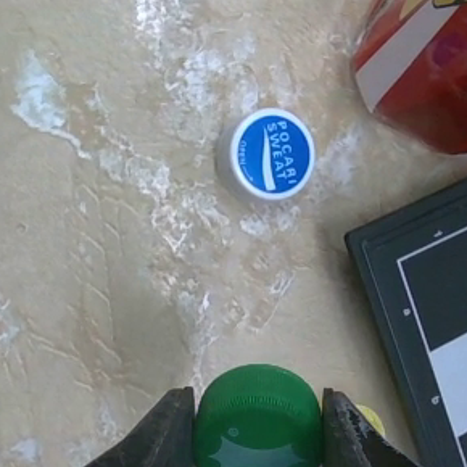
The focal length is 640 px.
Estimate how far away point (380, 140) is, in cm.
22.9
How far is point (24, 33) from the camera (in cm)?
18.8
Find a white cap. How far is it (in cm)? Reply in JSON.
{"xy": [264, 153], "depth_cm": 20.2}
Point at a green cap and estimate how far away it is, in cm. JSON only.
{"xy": [258, 422], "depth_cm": 13.1}
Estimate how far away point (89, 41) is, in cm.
19.4
